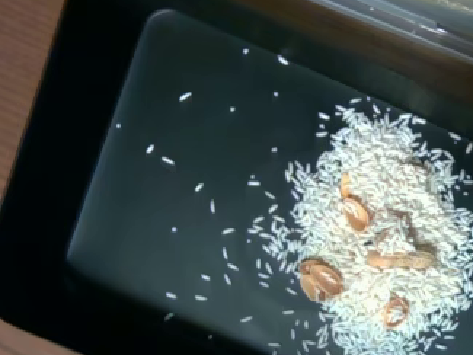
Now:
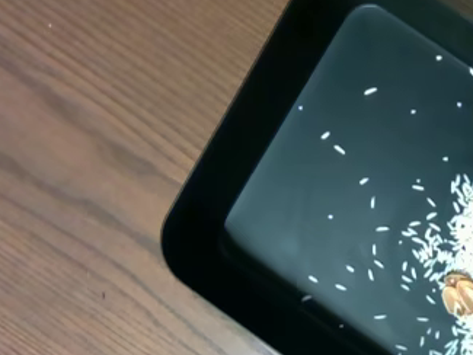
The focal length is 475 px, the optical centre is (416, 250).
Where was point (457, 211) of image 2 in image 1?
[297, 199]
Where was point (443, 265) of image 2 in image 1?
[295, 255]
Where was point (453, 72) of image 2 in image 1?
[263, 63]
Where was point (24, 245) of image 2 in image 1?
out of view
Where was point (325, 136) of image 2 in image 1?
[150, 149]
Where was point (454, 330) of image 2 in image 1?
[321, 316]
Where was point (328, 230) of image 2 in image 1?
[176, 245]
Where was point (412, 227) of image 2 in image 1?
[257, 223]
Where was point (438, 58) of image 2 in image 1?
[245, 52]
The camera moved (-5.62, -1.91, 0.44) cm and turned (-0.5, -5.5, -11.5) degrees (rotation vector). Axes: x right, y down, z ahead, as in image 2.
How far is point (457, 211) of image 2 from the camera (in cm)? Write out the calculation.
In image 1: (297, 199)
Lens distortion: small
Without the rotation = (297, 199) rotated by (0.5, 5.5, 11.5) degrees = (357, 178)
Shift in x = 357 - 457 = -100 px
Pixels from centre = 357 - 416 = -59 px
Depth = (focal length * move right - pixels from centre * move ahead) / shift = (475 * (-5.62) - (-59) * 0.44) / (-100) = (-2669.5 - (-25.96)) / (-100) = -2643.54 / (-100) = 26.4 cm
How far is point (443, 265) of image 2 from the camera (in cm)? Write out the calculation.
In image 1: (295, 255)
Lens distortion: small
Without the rotation = (295, 255) rotated by (0.5, 5.5, 11.5) degrees = (344, 232)
Shift in x = 344 - 443 = -99 px
Pixels from centre = 344 - 416 = -72 px
Depth = (focal length * move right - pixels from centre * move ahead) / shift = (475 * (-5.62) - (-72) * 0.44) / (-99) = (-2669.5 - (-31.68)) / (-99) = -2637.82 / (-99) = 26.6 cm
